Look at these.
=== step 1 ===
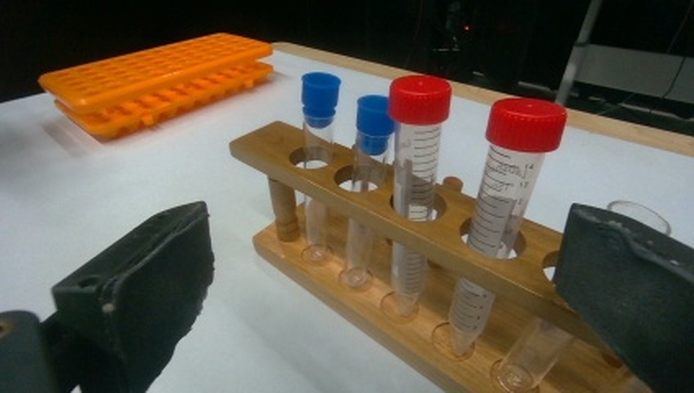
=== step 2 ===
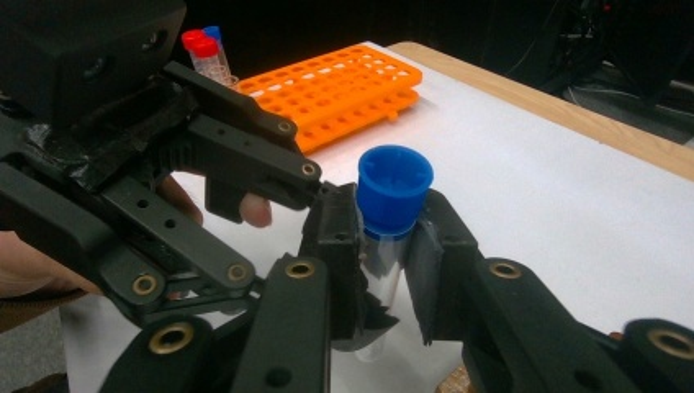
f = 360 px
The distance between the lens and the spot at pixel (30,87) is 0.097 m.
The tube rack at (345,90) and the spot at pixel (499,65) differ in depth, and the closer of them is the tube rack at (345,90).
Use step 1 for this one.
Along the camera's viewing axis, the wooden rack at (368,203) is 0.142 m out.
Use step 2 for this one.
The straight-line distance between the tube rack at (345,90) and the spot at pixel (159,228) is 0.311 m.
